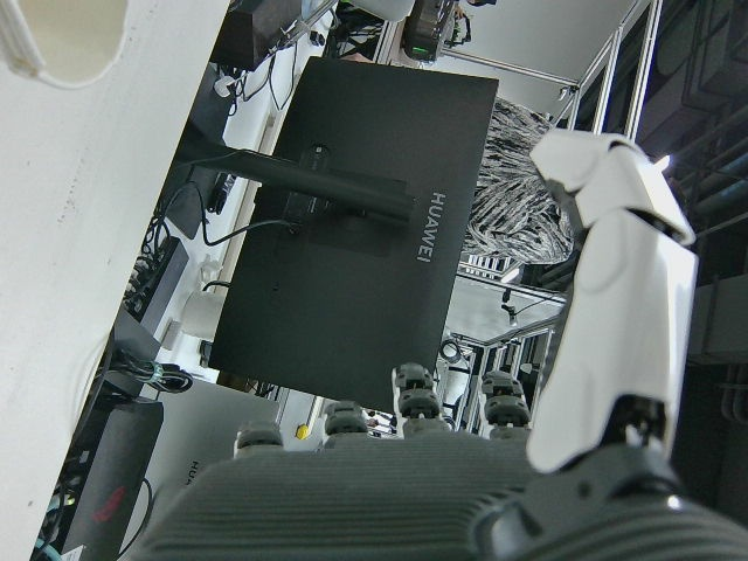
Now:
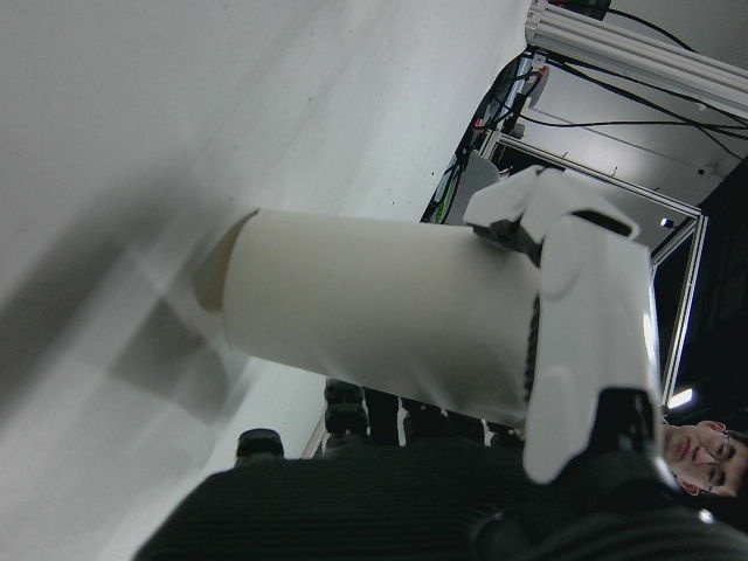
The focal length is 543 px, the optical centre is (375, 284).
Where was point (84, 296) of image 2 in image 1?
out of view
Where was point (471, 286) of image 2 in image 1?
out of view
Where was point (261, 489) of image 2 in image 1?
on the gripper
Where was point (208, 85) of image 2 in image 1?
out of view
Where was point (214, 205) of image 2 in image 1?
out of view
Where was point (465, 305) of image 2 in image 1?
out of view
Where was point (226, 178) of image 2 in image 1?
out of view
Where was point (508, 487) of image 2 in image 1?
on the gripper
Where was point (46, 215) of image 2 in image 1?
out of view
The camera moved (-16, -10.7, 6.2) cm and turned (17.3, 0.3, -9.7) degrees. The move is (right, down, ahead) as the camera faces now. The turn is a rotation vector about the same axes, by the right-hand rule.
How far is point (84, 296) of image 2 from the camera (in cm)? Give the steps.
Match in image 1: out of view, so can't triangulate
Estimated depth ≈ 13.0 cm
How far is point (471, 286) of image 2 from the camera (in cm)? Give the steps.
Match in image 1: out of view, so can't triangulate
Estimated depth ≈ 14.1 cm
